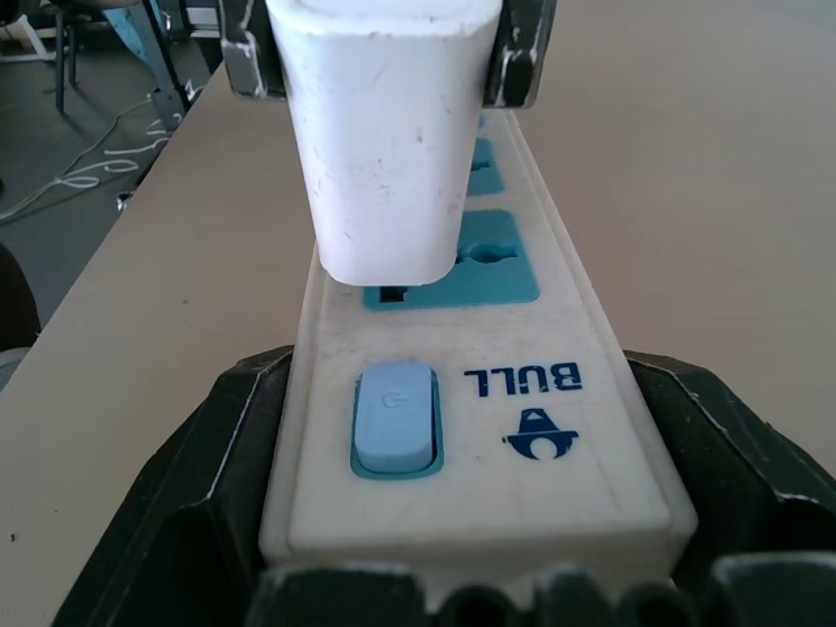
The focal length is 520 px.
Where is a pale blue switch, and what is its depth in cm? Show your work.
Position in the image: (393, 418)
Edges: (355, 417), (433, 417)
Size in the image = 433 − 355 = 78 px
True size ≈ 1.1 cm
Depth = focal length × true size / size in the image = 520 × 1.1 / 78 = 7.3 cm
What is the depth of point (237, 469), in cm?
6.4
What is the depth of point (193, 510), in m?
0.06
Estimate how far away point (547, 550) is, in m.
0.07
